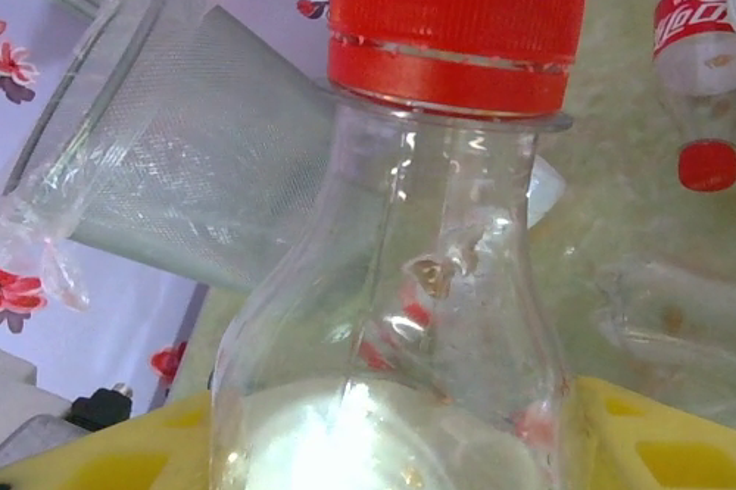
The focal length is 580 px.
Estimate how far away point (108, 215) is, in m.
0.387
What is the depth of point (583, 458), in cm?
7.1
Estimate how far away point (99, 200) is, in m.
0.378
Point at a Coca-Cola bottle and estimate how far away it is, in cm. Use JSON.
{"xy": [704, 65], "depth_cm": 35.2}
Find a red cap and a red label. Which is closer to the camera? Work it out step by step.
Red cap: pixel (495, 2), depth: about 6.4 cm
Red label: pixel (691, 9), depth: about 34.4 cm
Compare the depths: 6.4 < 34.4
Closer to the camera: red cap
